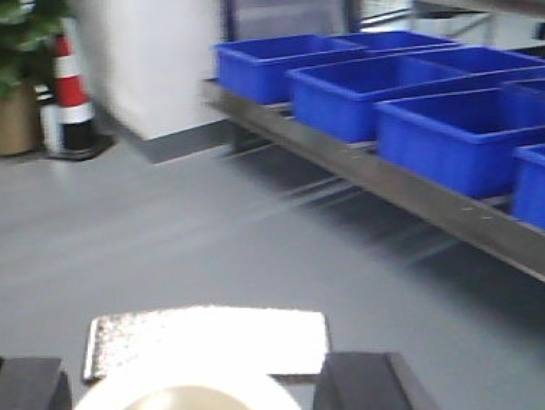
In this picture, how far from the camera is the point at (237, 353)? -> 10.0 in.
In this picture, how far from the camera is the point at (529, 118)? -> 81.7 in.
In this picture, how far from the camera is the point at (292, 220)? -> 94.2 in.
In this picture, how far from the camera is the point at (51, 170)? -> 112.6 in.
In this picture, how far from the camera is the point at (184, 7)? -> 104.7 in.
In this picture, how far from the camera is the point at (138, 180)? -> 107.6 in.
